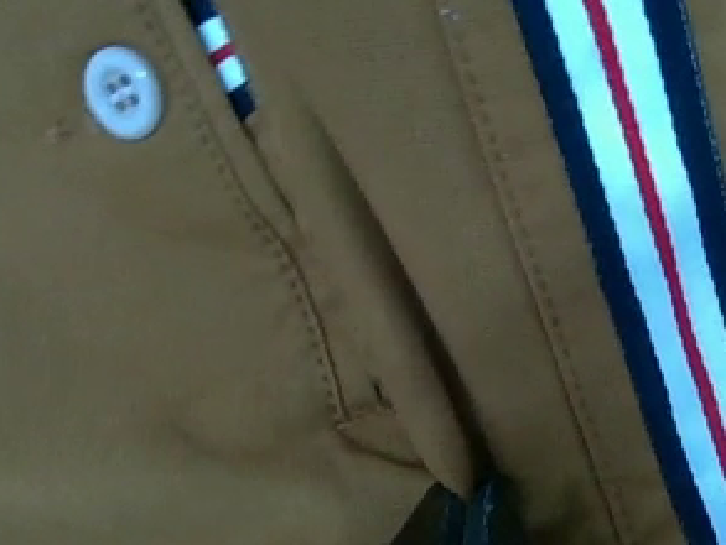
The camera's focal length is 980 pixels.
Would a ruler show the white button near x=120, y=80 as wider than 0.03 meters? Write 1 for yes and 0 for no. 0
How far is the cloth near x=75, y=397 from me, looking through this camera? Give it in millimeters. approx. 162 millimeters
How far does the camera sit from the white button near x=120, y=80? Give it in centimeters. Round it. approx. 15 centimeters
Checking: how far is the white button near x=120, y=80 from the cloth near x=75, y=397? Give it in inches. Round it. approx. 2 inches
